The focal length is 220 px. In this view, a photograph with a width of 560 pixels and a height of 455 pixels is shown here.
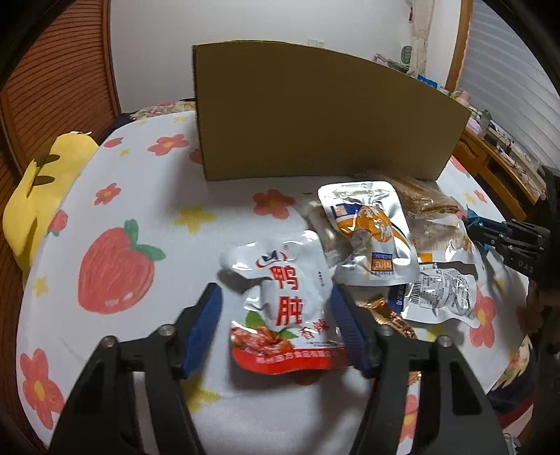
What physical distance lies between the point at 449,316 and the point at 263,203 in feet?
0.564

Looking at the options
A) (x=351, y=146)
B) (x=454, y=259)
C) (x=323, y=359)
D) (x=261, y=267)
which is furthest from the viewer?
(x=351, y=146)

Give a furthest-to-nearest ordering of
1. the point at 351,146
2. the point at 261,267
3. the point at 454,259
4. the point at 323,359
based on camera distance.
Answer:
the point at 351,146, the point at 454,259, the point at 261,267, the point at 323,359

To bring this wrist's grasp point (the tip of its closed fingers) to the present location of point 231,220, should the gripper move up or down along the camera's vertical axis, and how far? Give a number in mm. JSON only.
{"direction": "up", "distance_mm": 43}

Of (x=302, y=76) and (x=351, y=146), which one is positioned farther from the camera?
(x=351, y=146)

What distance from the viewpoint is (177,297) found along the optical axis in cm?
11.9

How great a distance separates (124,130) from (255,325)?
0.377m

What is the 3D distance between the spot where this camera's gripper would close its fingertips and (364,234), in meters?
0.065

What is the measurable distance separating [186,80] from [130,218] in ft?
6.593

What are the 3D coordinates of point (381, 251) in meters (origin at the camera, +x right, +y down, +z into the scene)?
(0.066, 0.013, 0.127)

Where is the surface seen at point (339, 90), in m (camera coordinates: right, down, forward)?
(0.048, -0.110, 0.136)

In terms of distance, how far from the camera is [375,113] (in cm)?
15.6

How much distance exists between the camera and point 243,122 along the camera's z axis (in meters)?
0.149

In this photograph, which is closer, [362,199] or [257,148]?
[362,199]

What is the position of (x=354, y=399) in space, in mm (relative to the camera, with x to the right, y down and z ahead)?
(43, 94, 88)

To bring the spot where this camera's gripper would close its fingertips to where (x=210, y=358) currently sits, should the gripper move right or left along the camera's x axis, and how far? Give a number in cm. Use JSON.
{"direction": "left", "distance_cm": 3.7}

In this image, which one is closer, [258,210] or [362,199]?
[362,199]

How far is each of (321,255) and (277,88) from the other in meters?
0.121

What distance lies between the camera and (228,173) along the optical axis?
0.613 feet

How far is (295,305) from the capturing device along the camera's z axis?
0.358ft

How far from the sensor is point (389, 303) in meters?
0.124

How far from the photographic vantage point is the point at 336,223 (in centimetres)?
14.1

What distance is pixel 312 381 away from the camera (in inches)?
3.76

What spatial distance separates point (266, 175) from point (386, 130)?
4.93 inches

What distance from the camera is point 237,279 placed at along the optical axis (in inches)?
5.19

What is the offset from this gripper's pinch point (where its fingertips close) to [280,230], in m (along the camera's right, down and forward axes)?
(0.002, -0.036, 0.031)

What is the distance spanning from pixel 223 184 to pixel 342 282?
0.435ft
